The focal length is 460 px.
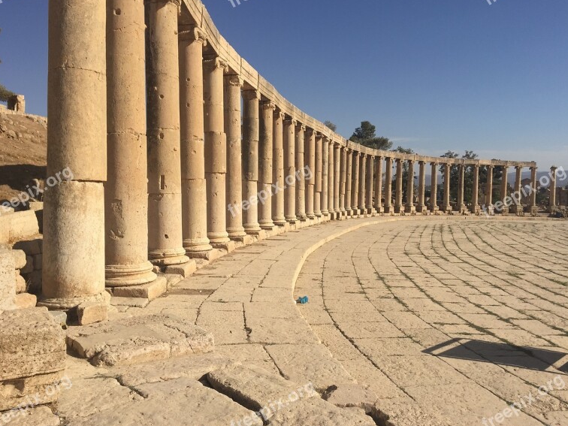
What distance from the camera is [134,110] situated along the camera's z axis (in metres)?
7.03

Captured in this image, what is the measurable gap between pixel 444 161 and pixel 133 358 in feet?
133

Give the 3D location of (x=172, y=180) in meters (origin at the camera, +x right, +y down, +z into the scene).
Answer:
(-2.17, -0.63, 8.96)

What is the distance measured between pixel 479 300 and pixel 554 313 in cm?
132

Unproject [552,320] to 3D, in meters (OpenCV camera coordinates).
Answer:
(4.47, 1.79, 7.59)

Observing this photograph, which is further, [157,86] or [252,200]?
[252,200]

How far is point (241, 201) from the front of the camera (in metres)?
14.6

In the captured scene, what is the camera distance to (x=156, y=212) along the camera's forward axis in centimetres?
895

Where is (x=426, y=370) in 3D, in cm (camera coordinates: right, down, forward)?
(167, 185, 535)

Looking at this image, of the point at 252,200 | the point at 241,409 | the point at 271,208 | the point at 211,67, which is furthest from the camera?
the point at 271,208

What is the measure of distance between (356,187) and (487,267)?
72.3ft

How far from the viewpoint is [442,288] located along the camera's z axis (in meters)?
9.90

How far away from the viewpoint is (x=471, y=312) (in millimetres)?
8062

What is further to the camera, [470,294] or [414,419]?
[470,294]

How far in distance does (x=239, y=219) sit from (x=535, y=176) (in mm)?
40122

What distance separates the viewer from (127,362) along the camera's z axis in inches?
168

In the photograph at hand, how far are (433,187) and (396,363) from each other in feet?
124

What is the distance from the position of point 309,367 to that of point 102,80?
429 centimetres

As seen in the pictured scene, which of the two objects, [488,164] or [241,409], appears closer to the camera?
[241,409]

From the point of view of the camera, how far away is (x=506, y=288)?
10.0m

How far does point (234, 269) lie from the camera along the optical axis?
32.5ft

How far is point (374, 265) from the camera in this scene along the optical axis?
41.6 feet

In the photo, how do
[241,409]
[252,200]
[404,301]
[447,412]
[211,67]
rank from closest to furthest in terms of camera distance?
[241,409], [447,412], [404,301], [211,67], [252,200]
